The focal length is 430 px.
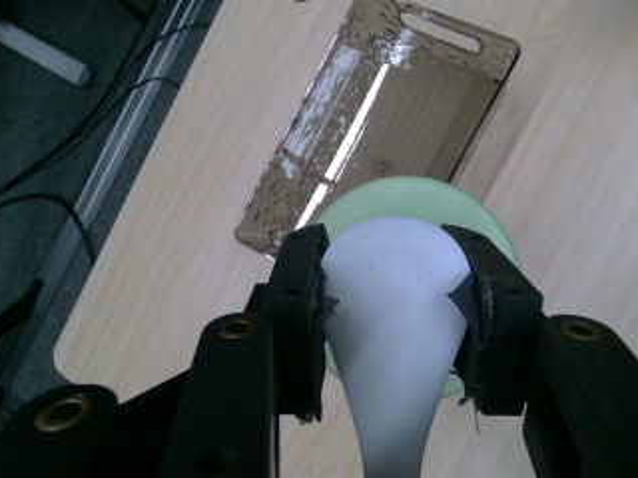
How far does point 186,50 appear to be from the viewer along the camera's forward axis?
1.25 meters

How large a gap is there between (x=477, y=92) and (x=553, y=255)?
0.584ft

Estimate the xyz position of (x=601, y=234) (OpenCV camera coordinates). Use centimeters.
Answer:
(26.4, -0.5, 38.6)

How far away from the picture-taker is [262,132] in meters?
0.49

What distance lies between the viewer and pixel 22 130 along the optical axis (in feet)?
4.60

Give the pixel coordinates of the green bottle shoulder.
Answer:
[481,214]

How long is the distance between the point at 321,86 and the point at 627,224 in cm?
31.2

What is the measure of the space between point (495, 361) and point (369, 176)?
1.265 ft

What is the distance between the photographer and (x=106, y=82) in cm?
132.0

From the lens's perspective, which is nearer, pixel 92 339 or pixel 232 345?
pixel 232 345

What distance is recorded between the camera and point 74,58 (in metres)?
1.33

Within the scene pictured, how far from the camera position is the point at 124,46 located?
4.296 ft

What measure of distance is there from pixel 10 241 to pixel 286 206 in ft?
4.26

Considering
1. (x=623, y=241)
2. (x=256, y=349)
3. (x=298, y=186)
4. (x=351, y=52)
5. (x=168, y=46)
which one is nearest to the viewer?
(x=256, y=349)

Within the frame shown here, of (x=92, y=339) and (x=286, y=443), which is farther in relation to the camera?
(x=92, y=339)

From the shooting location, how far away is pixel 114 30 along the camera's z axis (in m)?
1.32

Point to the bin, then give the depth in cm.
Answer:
(401, 110), 44.7 cm

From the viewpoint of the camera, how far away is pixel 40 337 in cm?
133.9

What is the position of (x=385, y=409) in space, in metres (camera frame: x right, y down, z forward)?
(0.013, 0.032, 0.082)
